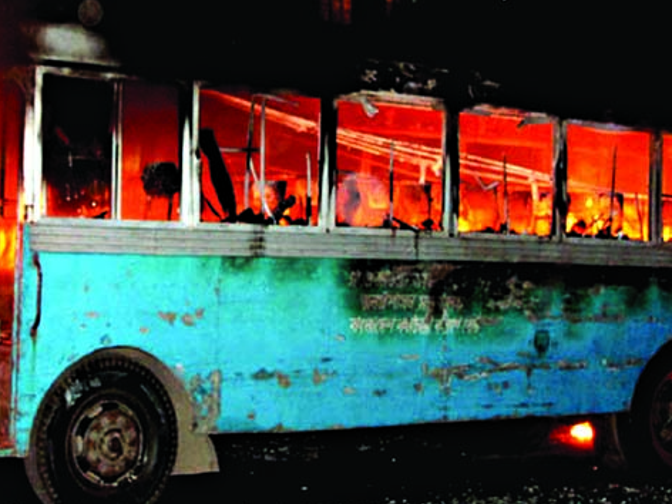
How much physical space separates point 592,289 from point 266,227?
3.24m

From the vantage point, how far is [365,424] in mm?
8103

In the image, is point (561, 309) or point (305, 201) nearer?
point (305, 201)

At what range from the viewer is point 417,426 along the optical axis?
8.66m

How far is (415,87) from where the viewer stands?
844cm

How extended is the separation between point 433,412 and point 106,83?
3.46 m

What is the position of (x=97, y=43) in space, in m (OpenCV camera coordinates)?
(-1.48, -1.30, 6.90)

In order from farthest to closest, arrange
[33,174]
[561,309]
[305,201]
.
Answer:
[561,309]
[305,201]
[33,174]

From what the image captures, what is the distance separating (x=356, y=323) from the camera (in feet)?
26.5

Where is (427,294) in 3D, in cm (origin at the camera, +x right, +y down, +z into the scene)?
(68, 31, 850)

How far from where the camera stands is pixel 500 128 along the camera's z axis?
9025 millimetres

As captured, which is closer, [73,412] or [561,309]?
[73,412]

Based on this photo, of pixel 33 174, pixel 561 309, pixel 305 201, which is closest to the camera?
pixel 33 174

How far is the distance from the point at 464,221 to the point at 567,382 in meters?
1.66

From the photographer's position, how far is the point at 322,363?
787cm

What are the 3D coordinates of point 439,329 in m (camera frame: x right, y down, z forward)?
(0.77, 0.58, 8.55)

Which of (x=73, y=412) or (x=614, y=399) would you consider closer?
(x=73, y=412)

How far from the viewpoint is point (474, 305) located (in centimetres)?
877

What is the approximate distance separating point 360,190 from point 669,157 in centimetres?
345

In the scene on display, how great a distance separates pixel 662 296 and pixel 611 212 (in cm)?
90

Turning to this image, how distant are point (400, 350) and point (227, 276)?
5.08 ft

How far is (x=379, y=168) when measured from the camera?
8.32 metres

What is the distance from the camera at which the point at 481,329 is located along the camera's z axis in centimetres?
880
